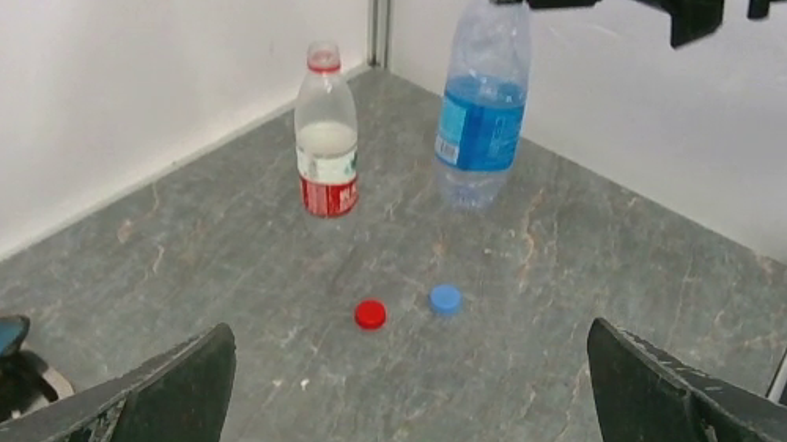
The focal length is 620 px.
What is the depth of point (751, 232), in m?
0.815
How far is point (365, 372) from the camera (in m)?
0.596
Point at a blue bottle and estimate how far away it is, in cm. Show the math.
Pixel: (491, 51)
Opposite edges: (444, 94), (523, 108)
Apparent span = sqrt((523 - 444)^2 + (108 - 94)^2) = 80 px
True span ≈ 6.5 cm
Distance from the camera = focal length * true span / apparent span = 620 * 6.5 / 80 = 50.4 cm
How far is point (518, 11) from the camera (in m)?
0.457
